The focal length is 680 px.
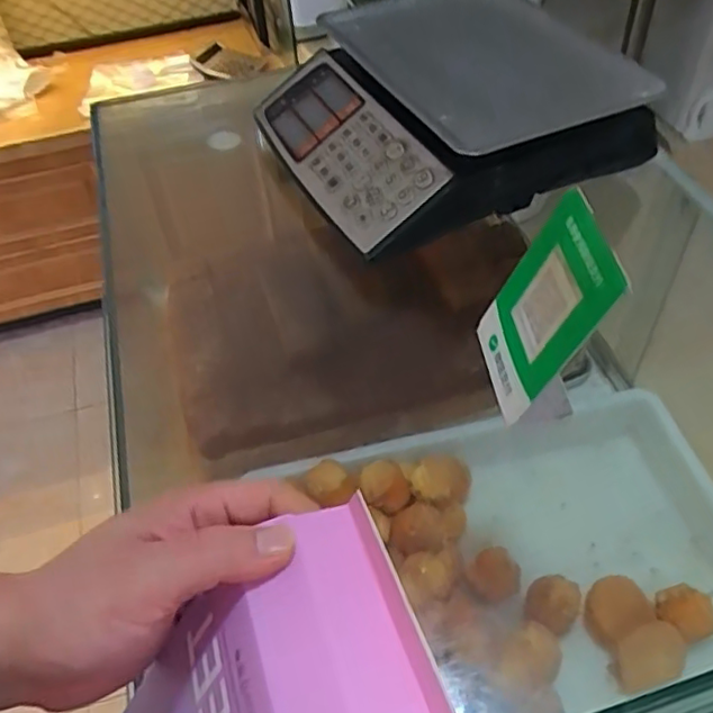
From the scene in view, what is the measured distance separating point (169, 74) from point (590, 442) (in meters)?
1.58

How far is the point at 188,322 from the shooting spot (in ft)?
3.37

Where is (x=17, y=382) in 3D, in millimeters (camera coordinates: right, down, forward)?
(-989, 77, 1975)

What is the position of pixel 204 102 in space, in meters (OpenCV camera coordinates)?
(-0.378, -0.629, 1.679)

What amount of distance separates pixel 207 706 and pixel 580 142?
0.57 metres

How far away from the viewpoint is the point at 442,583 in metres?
0.73

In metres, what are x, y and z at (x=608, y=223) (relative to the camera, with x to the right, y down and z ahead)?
(0.294, -0.155, 0.788)

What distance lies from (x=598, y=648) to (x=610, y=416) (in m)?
0.30

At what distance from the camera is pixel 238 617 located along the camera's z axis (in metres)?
0.26

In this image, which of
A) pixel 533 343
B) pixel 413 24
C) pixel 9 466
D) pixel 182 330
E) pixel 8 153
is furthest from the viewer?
pixel 9 466

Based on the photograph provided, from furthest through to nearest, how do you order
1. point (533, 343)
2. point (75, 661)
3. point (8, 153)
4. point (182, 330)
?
point (8, 153) → point (182, 330) → point (533, 343) → point (75, 661)

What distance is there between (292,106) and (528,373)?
473 mm

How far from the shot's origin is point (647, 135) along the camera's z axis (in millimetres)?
694

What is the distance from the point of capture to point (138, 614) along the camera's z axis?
245 mm

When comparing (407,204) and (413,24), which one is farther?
(413,24)

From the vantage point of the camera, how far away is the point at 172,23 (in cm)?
213.7

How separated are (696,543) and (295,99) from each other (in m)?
0.71

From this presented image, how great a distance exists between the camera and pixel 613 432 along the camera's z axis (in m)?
0.89

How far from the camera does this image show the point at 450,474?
0.80 metres

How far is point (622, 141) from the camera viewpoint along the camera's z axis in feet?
2.19

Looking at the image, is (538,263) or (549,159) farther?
(549,159)

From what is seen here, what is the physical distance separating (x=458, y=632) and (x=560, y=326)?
32.3cm

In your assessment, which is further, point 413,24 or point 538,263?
point 413,24
